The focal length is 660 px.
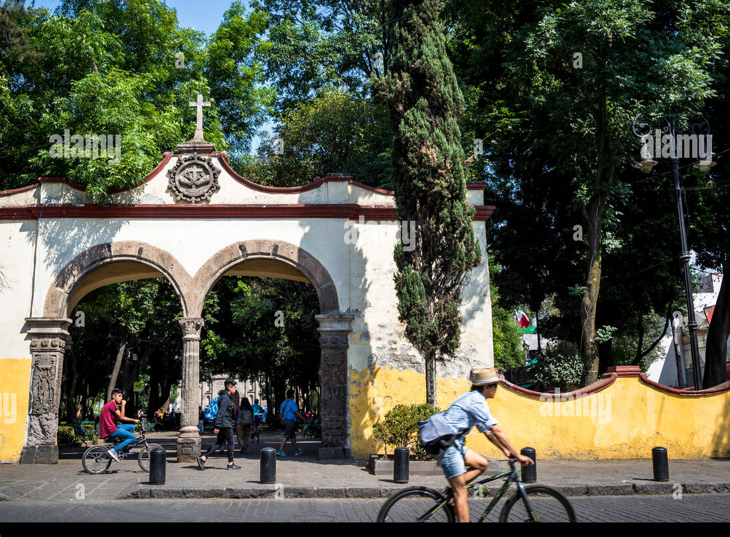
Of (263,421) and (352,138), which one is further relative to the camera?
(263,421)

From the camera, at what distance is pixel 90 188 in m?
14.2

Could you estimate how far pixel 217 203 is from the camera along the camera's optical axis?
14881 millimetres

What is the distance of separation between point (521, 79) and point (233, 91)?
37.2 ft

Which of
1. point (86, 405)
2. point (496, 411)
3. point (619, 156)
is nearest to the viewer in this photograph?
point (496, 411)

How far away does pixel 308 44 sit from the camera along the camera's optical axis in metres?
26.2

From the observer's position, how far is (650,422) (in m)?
13.9

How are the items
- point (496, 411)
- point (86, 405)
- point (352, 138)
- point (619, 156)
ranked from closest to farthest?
point (496, 411) → point (619, 156) → point (352, 138) → point (86, 405)

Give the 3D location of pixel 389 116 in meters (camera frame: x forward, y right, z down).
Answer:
(13.89, 0.51, -3.23)

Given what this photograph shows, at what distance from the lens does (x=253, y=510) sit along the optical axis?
822 centimetres

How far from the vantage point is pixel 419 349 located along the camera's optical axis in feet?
41.6

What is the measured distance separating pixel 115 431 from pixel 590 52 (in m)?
13.0

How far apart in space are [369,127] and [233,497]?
53.6 feet

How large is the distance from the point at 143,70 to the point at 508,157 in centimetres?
1216

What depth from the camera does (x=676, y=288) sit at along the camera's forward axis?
1873cm

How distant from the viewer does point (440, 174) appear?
13.0 metres

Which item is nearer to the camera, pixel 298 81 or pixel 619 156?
pixel 619 156

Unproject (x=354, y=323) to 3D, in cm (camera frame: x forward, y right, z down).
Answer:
(1445, -22, 122)

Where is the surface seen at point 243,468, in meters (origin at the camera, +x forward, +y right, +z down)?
(12.37, -2.28, 3.74)

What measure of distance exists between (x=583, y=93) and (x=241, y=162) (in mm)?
13322

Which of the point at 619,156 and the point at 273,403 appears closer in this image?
the point at 619,156

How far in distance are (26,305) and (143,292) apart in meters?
8.72

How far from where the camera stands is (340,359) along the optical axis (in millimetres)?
14224
